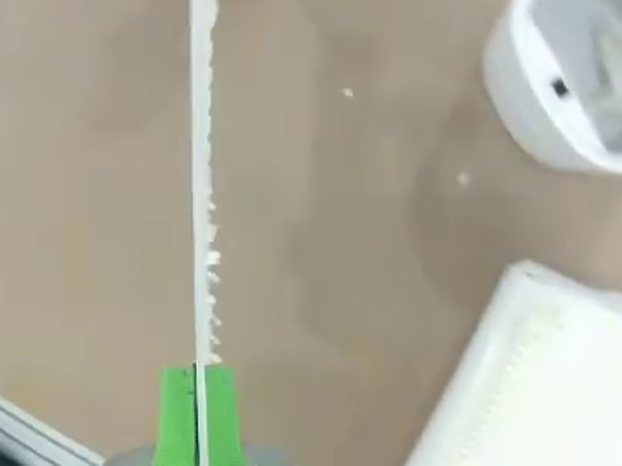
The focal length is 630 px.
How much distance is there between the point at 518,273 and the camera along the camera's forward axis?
44.2 cm

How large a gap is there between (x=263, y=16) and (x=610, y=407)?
0.41 metres

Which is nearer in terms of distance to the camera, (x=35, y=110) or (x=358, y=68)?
(x=358, y=68)

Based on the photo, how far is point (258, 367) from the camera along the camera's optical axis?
498mm

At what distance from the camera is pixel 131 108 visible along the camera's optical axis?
0.49 m

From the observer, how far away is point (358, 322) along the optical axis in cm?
48.3

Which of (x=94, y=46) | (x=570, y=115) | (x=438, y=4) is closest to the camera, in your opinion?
(x=570, y=115)

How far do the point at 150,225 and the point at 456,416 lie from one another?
28.7 centimetres

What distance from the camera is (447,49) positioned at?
45.3cm

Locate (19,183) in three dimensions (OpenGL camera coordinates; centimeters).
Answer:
(-25.2, 4.5, -51.0)

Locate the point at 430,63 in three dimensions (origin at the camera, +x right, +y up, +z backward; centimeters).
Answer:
(9.0, 12.6, -45.5)

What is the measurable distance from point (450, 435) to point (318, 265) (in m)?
0.17

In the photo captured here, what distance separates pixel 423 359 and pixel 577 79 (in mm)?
241

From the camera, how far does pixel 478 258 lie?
1.527ft

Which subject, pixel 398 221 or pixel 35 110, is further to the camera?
pixel 35 110

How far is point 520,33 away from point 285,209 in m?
0.23

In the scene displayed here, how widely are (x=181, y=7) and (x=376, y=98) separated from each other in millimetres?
170

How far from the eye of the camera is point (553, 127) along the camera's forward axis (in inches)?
13.10

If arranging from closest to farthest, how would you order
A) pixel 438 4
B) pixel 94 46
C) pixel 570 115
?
pixel 570 115, pixel 438 4, pixel 94 46

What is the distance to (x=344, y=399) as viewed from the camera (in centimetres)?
49.1

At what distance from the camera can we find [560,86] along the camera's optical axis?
32.3 centimetres

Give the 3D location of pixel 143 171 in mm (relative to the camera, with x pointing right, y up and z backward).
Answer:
(-134, 50, -494)

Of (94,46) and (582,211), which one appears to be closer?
(582,211)
